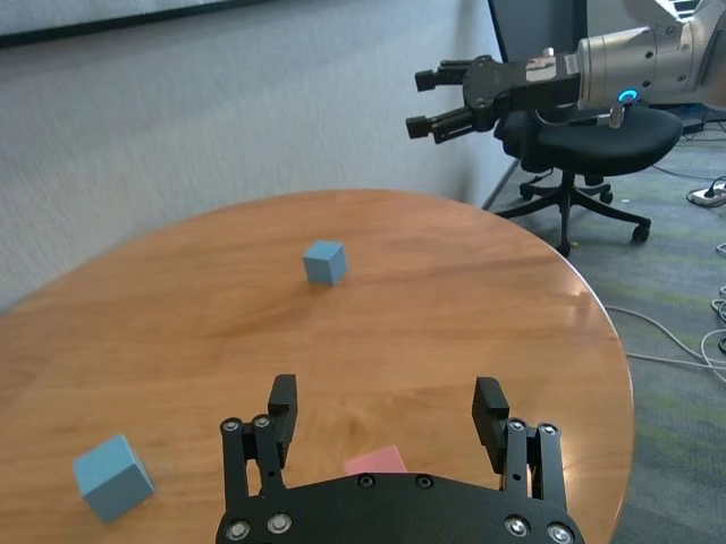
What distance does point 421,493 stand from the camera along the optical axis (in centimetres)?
10.4

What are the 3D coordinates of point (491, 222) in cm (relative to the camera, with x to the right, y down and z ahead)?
(14.8, -6.0, 49.1)

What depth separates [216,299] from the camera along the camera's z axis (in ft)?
1.45

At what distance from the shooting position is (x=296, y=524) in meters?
0.10

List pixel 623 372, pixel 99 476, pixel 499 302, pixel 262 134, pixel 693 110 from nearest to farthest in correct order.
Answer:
pixel 99 476, pixel 623 372, pixel 499 302, pixel 262 134, pixel 693 110

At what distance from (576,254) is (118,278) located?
167.1 cm

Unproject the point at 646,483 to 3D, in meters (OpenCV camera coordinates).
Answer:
(0.636, 0.456, 0.972)

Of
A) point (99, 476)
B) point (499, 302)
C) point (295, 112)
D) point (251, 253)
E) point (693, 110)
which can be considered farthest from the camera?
point (693, 110)

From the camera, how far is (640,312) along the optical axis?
141.6 cm

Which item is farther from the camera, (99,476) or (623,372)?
(623,372)

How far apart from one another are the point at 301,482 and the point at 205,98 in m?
0.60

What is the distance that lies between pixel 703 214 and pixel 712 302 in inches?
25.22

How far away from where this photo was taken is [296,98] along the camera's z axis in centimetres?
84.6

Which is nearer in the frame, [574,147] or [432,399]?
[432,399]

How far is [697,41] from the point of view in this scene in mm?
339

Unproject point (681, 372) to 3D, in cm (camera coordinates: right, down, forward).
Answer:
(88.2, 26.1, 120.3)

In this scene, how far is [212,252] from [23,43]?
0.907 feet

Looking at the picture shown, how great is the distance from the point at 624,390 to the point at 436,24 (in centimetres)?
133.7

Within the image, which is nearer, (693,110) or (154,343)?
(154,343)

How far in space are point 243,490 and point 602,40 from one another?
41.9 cm

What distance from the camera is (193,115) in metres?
0.66

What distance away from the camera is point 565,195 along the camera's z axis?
1807 mm

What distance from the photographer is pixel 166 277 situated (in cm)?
49.5
